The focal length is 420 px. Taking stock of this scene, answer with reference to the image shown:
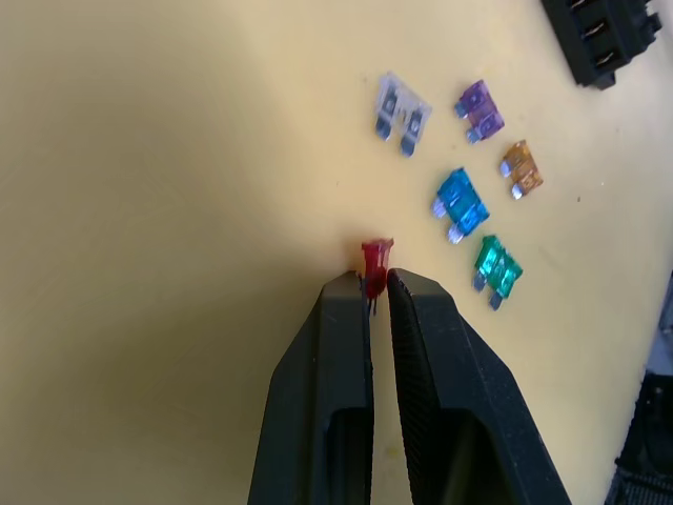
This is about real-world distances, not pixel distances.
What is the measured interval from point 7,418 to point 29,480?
0.034ft

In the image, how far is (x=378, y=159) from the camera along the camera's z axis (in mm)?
114

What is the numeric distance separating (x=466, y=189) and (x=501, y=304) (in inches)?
1.62

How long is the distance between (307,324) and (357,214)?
4.0 cm

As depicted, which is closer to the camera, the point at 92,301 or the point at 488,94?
the point at 92,301

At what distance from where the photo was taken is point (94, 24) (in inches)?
3.02

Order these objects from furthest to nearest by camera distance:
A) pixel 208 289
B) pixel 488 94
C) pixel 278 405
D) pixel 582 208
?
pixel 582 208
pixel 488 94
pixel 208 289
pixel 278 405

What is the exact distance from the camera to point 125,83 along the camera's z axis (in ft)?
0.258

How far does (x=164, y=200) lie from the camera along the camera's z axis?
0.080 meters

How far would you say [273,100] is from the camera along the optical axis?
0.097 metres

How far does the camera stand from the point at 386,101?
117mm

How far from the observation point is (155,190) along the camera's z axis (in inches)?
3.11

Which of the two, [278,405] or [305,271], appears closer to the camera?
[278,405]

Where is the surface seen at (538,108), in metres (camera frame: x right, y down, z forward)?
(0.090, -0.063, 0.183)

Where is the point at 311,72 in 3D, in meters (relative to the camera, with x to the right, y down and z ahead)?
(-0.007, -0.045, 0.104)

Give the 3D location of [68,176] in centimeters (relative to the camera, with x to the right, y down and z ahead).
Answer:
(-4.7, -1.3, 7.1)

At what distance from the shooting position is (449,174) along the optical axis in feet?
0.436

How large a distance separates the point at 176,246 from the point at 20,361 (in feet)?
0.101

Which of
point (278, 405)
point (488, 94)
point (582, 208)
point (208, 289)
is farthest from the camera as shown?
point (582, 208)

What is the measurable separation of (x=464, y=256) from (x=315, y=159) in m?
0.059

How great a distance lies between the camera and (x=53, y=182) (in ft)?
0.229

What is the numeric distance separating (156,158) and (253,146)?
2.1 centimetres
